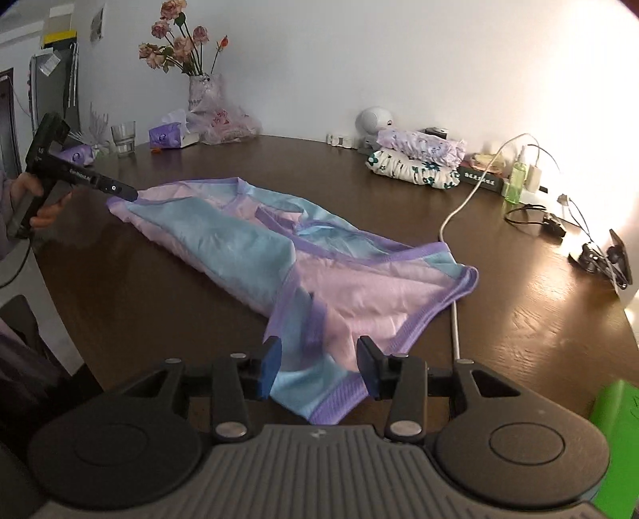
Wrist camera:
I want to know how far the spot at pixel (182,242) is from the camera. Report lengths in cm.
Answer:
28.5 cm
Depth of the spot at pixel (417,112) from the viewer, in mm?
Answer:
668 mm
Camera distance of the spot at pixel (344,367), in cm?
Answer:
15.3 cm
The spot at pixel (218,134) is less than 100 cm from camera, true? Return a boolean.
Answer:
true
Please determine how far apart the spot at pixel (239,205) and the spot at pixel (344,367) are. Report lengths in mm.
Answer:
292 mm
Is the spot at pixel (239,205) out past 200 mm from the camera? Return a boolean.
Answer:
true
